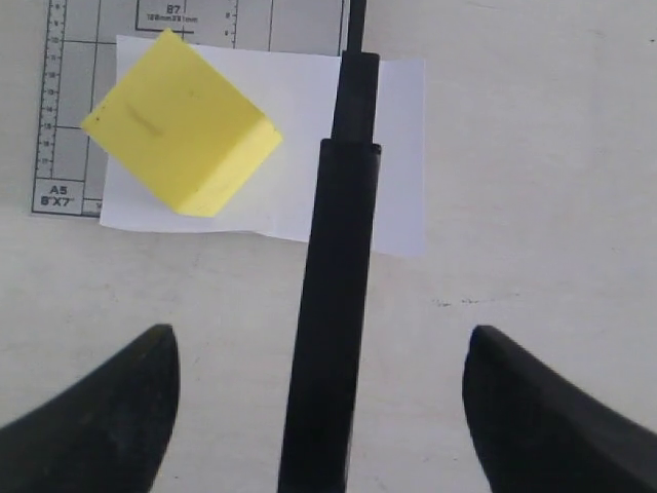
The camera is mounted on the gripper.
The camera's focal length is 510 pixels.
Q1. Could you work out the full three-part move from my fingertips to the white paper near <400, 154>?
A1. 4.4 centimeters to the right, then 1.3 centimeters up, then 17.2 centimeters forward

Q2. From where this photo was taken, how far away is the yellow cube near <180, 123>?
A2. 22.7 centimeters

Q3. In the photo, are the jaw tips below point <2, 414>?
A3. no

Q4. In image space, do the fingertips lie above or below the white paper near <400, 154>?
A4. below

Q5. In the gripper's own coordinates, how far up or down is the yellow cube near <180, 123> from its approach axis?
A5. 3.7 centimeters up

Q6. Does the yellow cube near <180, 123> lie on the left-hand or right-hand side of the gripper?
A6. left

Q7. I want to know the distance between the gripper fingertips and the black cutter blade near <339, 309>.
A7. 2.5 centimeters

